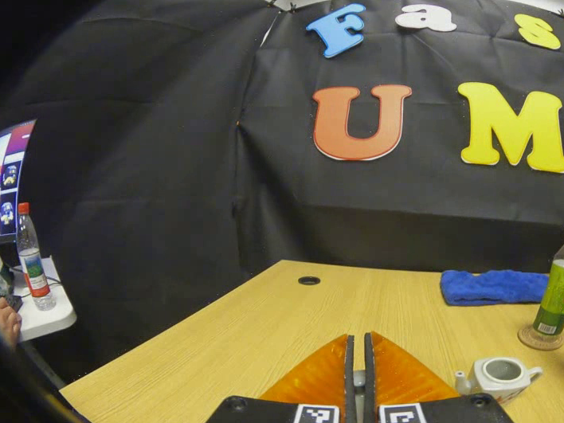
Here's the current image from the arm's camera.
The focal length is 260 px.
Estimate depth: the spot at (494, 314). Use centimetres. 30.5 centimetres.
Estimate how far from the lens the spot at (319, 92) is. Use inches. 30.0 inches.
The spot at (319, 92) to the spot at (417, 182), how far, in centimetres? 46.7 centimetres.
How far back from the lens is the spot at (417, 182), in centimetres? 60.6 centimetres.
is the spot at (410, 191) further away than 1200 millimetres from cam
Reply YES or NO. NO.
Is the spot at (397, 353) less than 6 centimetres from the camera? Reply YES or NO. NO.
